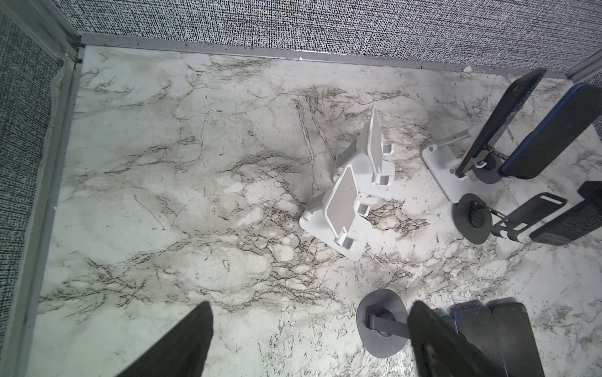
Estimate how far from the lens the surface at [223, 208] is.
I'd say 12.4 inches.
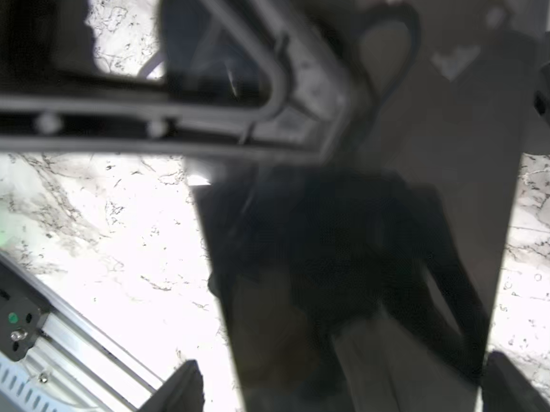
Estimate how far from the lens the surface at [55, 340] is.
I'd say 14.7 inches.
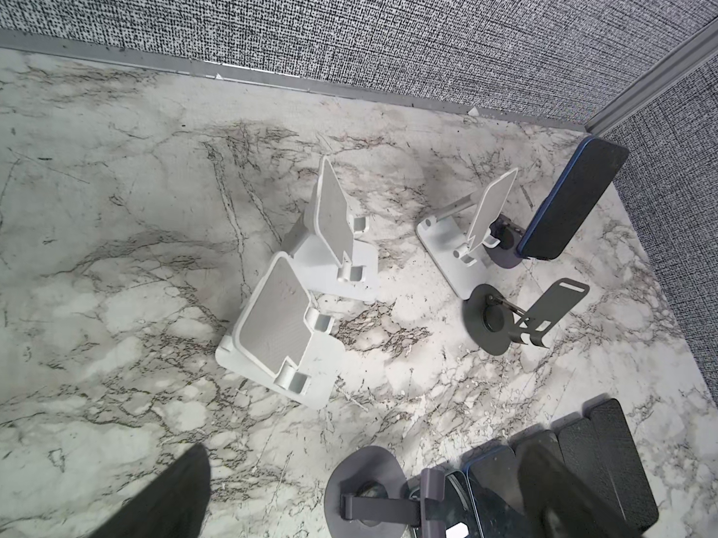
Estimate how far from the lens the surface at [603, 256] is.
I'd say 22.7 inches.
